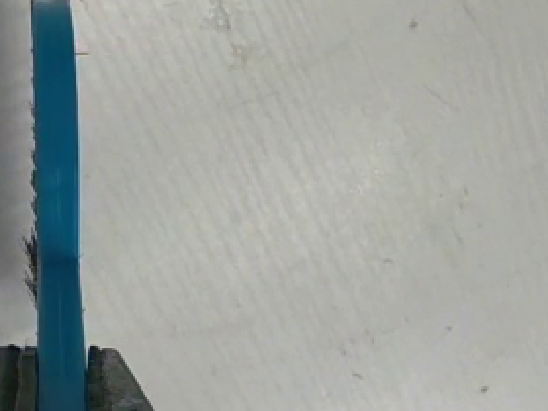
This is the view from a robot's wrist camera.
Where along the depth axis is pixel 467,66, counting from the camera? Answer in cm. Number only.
30.0

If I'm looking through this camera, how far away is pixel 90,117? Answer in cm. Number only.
26.4

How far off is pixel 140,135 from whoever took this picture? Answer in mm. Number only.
270

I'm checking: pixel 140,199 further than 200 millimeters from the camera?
Yes

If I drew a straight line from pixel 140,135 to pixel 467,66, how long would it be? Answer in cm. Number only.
10.6

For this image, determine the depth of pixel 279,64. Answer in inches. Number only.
11.0

